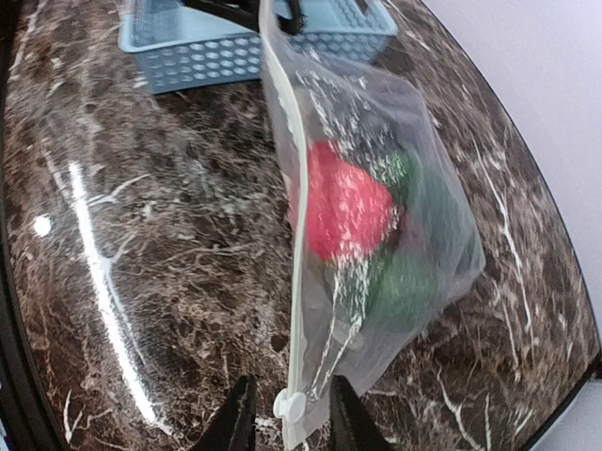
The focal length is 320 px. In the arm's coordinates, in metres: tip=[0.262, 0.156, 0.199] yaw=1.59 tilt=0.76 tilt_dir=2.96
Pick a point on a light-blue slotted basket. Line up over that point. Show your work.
Light-blue slotted basket: pixel (184, 47)
Where the gripper would land: (255, 345)
Error right in the image ≈ -0.082 m
Error up in the image ≈ 0.261 m
Image right, in the arm's axes = (cos(yaw), sin(yaw)) = (cos(1.59), sin(1.59)) = (-0.019, 1.000)
Image up, in the arm's axes = (-sin(yaw), cos(yaw)) = (-1.000, -0.019)
Move = error right · image right + error up · image up = -0.082 · (-0.019, 1.000) + 0.261 · (-1.000, -0.019) = (-0.259, -0.087) m
Target = tip + move = (0.262, 0.156) + (-0.259, -0.087) = (0.003, 0.069) m
Distance to move = √((-0.259)² + (-0.087)²) = 0.273 m
Lined up already (within 0.02 m)? 0.273 ≥ 0.02, so no
